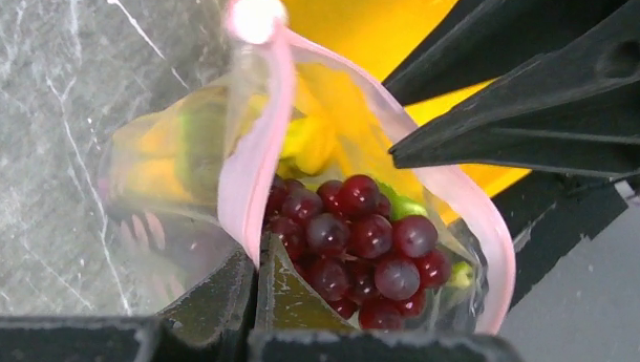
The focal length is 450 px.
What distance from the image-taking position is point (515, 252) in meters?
0.52

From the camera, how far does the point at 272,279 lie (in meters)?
0.10

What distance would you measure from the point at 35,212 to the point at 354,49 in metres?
0.38

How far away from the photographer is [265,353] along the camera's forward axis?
0.109 ft

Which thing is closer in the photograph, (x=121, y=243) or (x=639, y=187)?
(x=121, y=243)

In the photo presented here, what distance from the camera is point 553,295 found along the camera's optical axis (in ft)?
1.73

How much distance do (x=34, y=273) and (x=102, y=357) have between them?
0.48m

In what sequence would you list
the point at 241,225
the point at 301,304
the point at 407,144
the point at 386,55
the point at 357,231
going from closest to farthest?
the point at 301,304
the point at 241,225
the point at 407,144
the point at 357,231
the point at 386,55

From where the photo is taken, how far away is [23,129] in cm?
43.3

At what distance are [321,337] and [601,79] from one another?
11.5 centimetres

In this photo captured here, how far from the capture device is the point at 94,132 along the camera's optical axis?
0.45 metres

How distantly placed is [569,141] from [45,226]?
0.45 metres

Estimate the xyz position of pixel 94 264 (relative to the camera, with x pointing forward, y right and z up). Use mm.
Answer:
(432, -225, -84)

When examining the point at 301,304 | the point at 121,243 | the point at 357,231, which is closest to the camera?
the point at 301,304

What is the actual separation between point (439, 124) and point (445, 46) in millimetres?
27

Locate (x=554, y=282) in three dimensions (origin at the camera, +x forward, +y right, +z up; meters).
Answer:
(0.528, 0.263, -0.115)

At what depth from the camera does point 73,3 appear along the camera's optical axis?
45.9 centimetres

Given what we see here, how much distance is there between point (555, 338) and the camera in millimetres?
521

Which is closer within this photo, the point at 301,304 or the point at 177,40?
the point at 301,304

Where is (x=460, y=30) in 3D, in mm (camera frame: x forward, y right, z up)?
(151, 45, 49)

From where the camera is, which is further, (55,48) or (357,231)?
(55,48)

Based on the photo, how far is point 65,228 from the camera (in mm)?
430

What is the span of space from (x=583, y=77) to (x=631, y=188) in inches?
21.11
